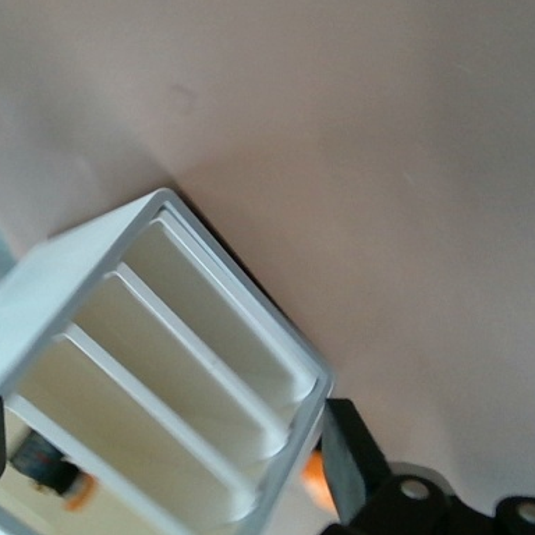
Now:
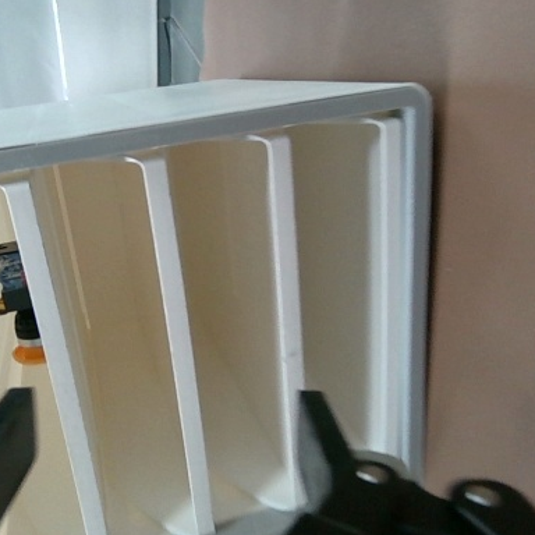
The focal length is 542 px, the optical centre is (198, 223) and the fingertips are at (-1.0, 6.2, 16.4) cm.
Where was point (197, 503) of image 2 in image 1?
[237, 485]
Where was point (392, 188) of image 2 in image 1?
[191, 244]
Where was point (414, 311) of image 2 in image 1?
[250, 290]
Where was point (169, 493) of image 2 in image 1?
[219, 502]
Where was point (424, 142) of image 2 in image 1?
[186, 212]
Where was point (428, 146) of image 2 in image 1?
[190, 212]
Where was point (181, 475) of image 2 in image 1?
[218, 487]
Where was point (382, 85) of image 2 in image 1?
[145, 199]
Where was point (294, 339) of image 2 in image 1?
[208, 353]
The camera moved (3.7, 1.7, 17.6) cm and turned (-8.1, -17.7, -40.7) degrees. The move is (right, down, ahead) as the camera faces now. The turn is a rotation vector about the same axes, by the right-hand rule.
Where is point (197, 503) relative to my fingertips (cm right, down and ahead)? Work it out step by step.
Match in image 1: (237, 485)
Lens distortion: small
With the camera's turn undone = (237, 485) rotated by (8.1, 17.7, 40.7) degrees = (239, 425)
Shift in y = 425 - 503 = -78 px
Pixels from centre = 425 - 223 = 202 px
Depth = (focal length * move down - pixels from centre * move ahead) / shift = (542 * 1.7 - 202 * 17.6) / (-78) = (921.4 - 3555.2) / (-78) = -2633.8 / (-78) = 33.8 cm
Right of the camera = (x - centre x) * depth / focal length = (197 - 198) * 33.8 / 542 = -0.1 cm
Down from the camera = (y - centre y) * depth / focal length = (503 - 223) * 33.8 / 542 = 17.5 cm
Offset = (right, down, depth) - fingertips = (-0.1, 17.5, 33.8) - (-1.0, 6.2, 16.4) = (0.9, 11.3, 17.4) cm
Would the fingertips close on that exact spot? no
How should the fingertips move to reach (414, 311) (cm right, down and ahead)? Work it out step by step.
Match in image 1: (250, 290)
Lens distortion: small, but there's too little parallax to triangulate reliably
Estimated depth: about 33.0 cm
Right of the camera: about 13.3 cm
Down from the camera: about 5.4 cm
Offset = (right, down, depth) - fingertips = (13.3, 5.4, 33.0) - (-1.0, 6.2, 16.4) = (14.3, -0.8, 16.6) cm
Would the fingertips close on that exact spot? no
